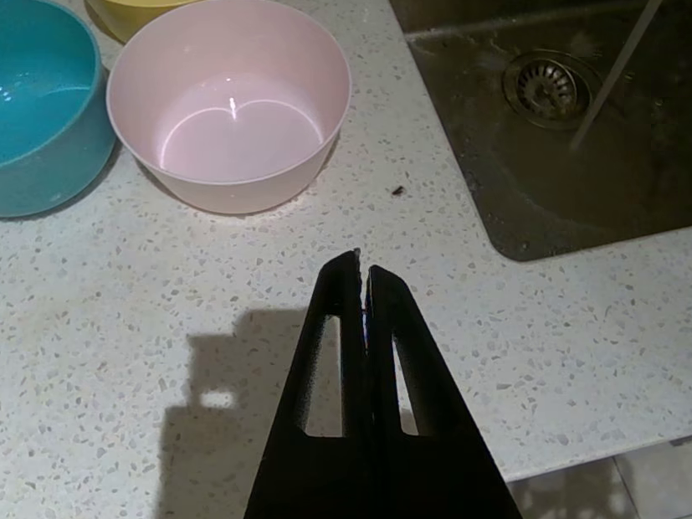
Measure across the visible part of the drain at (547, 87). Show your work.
Real size ≈ 9.4 cm
Edge pixels: (507, 67), (586, 107)
Size in pixels = √((586 - 507)² + (107 - 67)²) = 89 px
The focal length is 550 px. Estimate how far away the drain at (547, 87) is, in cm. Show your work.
Depth = focal length × real size / size in pixels = 550 × 9.4 / 89 = 58.1 cm
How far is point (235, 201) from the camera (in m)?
0.261
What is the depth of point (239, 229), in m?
0.280
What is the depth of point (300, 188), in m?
0.277
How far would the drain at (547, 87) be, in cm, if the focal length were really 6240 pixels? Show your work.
Depth = focal length × real size / size in pixels = 6240 × 9.4 / 89 = 659.1 cm
